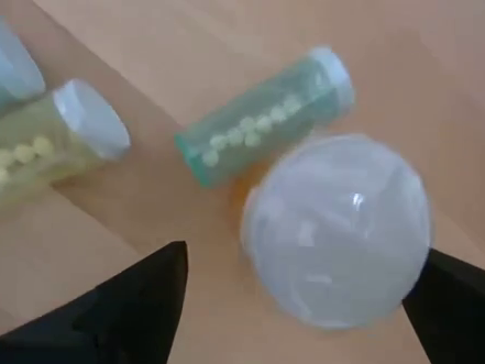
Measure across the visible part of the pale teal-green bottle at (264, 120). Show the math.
Actual span ≈ 6.5 cm
Edge pixels: (190, 166), (346, 70)
Span in the image = √((346 - 190)² + (166 - 70)²) = 183 px
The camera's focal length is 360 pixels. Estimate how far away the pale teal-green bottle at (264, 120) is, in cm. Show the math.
Distance from the camera = focal length · actual span / span in the image = 360 · 6.5 / 183 = 12.8 cm
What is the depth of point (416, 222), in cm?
8.1
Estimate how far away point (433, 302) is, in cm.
8.6
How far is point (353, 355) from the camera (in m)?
0.16
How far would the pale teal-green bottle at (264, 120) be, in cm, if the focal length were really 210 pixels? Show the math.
Distance from the camera = focal length · actual span / span in the image = 210 · 6.5 / 183 = 7.5 cm
